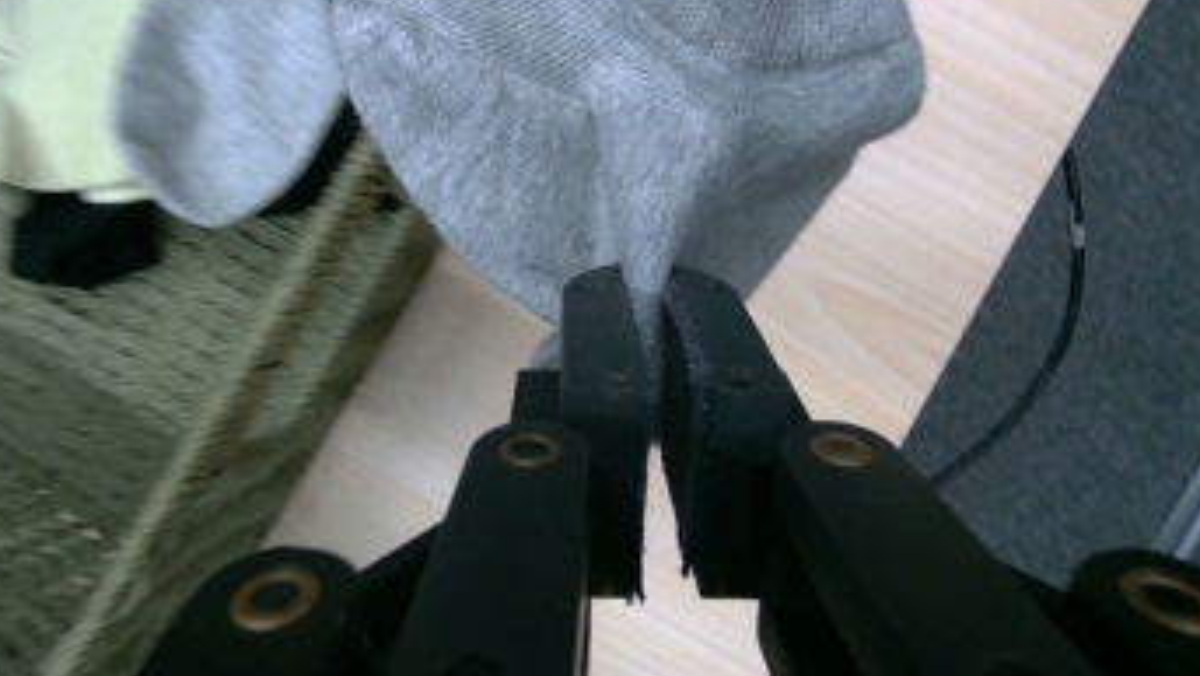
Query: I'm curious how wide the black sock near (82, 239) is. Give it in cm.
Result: 3.0
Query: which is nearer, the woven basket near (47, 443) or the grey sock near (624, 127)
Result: grey sock
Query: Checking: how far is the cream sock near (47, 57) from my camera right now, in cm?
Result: 26.5
